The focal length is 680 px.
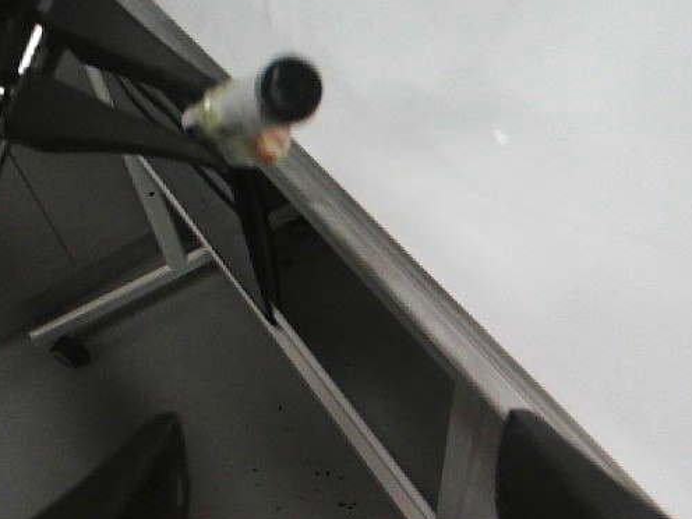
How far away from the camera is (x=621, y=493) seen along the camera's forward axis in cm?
8.4

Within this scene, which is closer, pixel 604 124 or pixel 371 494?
pixel 604 124

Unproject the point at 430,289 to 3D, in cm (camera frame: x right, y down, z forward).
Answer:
(3.5, 1.3, 28.4)

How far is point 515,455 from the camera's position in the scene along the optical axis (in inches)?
4.02

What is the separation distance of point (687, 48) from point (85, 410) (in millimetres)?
1199

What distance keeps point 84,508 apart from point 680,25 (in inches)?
9.46

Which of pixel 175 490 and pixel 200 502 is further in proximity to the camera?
pixel 200 502

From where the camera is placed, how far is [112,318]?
133.5 cm

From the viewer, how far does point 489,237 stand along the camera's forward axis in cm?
27.2

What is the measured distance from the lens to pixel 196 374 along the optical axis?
1.23 meters

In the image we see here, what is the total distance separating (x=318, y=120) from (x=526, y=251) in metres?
0.13

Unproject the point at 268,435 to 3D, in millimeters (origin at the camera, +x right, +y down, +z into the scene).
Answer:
(-128, 293, 1129)

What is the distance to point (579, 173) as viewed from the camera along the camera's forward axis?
252 millimetres

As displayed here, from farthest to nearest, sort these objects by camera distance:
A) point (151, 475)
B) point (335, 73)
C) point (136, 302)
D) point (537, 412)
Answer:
point (136, 302)
point (335, 73)
point (537, 412)
point (151, 475)

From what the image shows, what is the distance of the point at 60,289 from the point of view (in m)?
1.29

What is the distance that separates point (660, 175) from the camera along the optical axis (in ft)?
0.77

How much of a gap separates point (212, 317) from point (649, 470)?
1127mm

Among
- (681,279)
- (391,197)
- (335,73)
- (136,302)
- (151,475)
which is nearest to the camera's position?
(151,475)

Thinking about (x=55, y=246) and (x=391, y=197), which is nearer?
(x=391, y=197)

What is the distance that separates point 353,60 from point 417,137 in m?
0.06

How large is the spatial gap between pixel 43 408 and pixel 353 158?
111.6cm

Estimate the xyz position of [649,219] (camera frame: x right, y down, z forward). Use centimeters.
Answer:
(10.3, -1.3, 23.4)

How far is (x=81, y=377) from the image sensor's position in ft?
4.16
